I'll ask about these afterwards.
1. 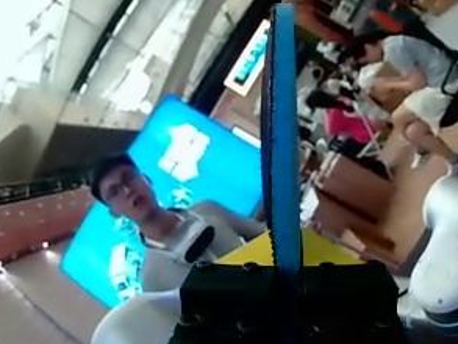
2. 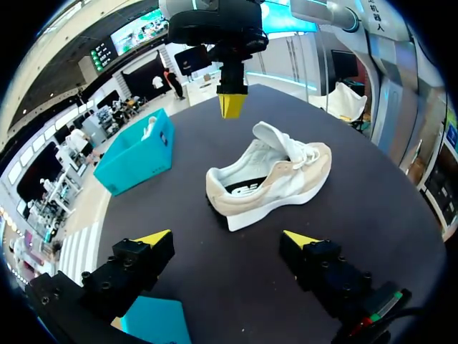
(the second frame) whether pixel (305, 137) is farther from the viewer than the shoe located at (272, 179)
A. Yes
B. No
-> A
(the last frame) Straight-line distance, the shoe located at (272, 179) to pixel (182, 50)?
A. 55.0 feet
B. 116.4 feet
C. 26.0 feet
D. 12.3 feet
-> C
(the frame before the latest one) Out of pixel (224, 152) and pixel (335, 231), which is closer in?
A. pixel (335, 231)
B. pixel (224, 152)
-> B
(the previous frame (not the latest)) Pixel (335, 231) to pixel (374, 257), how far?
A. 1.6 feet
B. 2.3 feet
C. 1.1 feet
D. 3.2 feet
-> B
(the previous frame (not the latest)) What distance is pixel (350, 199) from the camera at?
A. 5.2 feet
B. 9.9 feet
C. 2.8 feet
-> B
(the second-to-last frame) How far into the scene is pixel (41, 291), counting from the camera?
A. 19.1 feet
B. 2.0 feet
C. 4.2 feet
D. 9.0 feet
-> D
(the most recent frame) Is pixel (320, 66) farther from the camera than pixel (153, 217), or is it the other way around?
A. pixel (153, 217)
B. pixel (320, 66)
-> B
